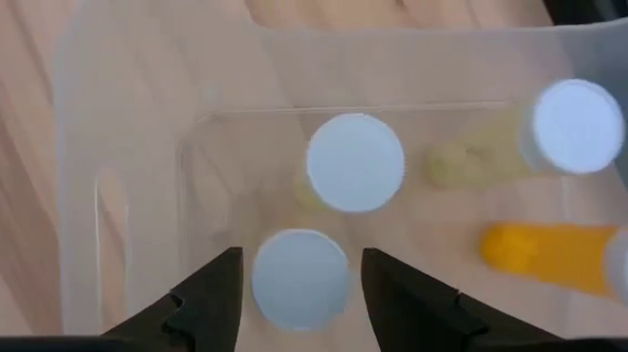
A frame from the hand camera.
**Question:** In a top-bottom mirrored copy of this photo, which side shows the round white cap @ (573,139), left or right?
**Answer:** right

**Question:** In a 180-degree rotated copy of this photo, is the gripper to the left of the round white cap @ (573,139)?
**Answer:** no

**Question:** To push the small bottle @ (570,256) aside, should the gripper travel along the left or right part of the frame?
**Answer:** right

